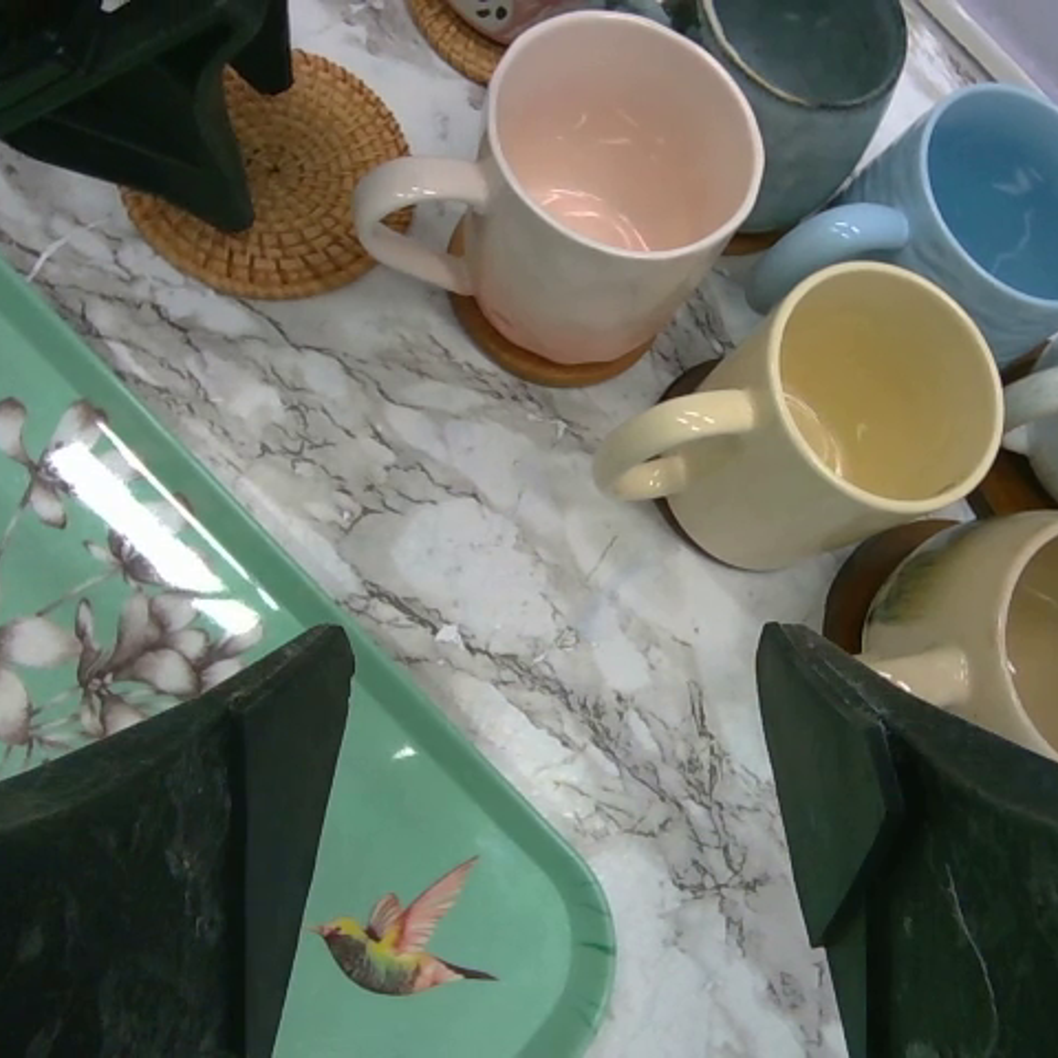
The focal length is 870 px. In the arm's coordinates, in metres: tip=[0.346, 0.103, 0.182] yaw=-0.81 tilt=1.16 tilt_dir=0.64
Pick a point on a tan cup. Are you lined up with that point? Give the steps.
Tan cup: at (1052, 627)
Where the gripper would land if lowered vertically: (440, 706)
Offset right in the picture ≈ 0.221 m
Offset up in the picture ≈ 0.027 m
Picture right, in the arm's axes = (cos(yaw), sin(yaw)) = (cos(-0.81), sin(-0.81)) = (0.689, -0.724)
Picture up, in the arm's axes = (-sin(yaw), cos(yaw)) = (0.724, 0.689)
Move = offset right × picture right + offset up × picture up = 0.221 × (0.689, -0.724) + 0.027 × (0.724, 0.689) = (0.172, -0.141) m
Goal = tip + move = (0.346, 0.103) + (0.172, -0.141) = (0.518, -0.038) m
Length of the move = √(0.172² + (-0.141)²) = 0.222 m
Lined up (within 0.02 m)? 0.222 ≥ 0.02, so no
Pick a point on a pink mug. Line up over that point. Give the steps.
Pink mug: at (611, 186)
Where the gripper would land if lowered vertically: (440, 706)
Offset right in the picture ≈ 0.052 m
Offset up in the picture ≈ 0.188 m
Picture right, in the arm's axes = (cos(yaw), sin(yaw)) = (cos(-0.81), sin(-0.81)) = (0.689, -0.724)
Picture up, in the arm's axes = (-sin(yaw), cos(yaw)) = (0.724, 0.689)
Move = offset right × picture right + offset up × picture up = 0.052 × (0.689, -0.724) + 0.188 × (0.724, 0.689) = (0.172, 0.092) m
Goal = tip + move = (0.346, 0.103) + (0.172, 0.092) = (0.518, 0.195) m
Length of the move = √(0.172² + 0.092²) = 0.195 m
Lined up before the move (within 0.02 m)? 0.195 ≥ 0.02, so no
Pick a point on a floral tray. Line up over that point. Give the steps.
Floral tray: at (76, 578)
Where the gripper would land if lowered vertically: (440, 706)
Offset right in the picture ≈ -0.120 m
Offset up in the picture ≈ 0.039 m
Picture right, in the arm's axes = (cos(yaw), sin(yaw)) = (cos(-0.81), sin(-0.81)) = (0.689, -0.724)
Picture up, in the arm's axes = (-sin(yaw), cos(yaw)) = (0.724, 0.689)
Move = offset right × picture right + offset up × picture up = -0.120 × (0.689, -0.724) + 0.039 × (0.724, 0.689) = (-0.054, 0.114) m
Goal = tip + move = (0.346, 0.103) + (-0.054, 0.114) = (0.292, 0.217) m
Length of the move = √((-0.054)² + 0.114²) = 0.126 m
Lined up before the move (within 0.02 m)? 0.126 ≥ 0.02, so no
